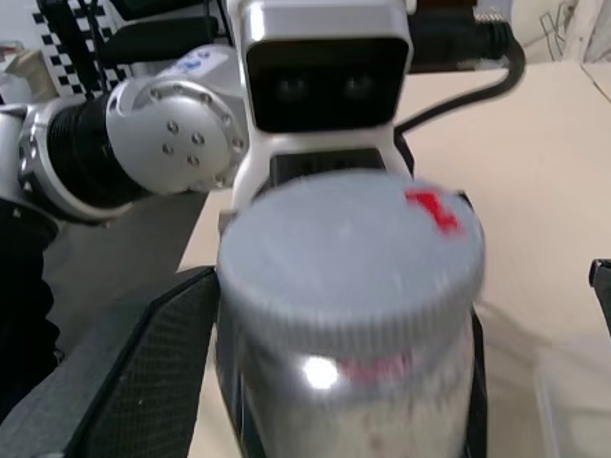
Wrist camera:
Prompt: How wide is the grey lid, so I know how far to open the claw?
(A) 45 mm (B) 28 mm
Response: A

Prompt: Depth to the grey lid, please.
(A) 88 mm (B) 45 mm
Response: A

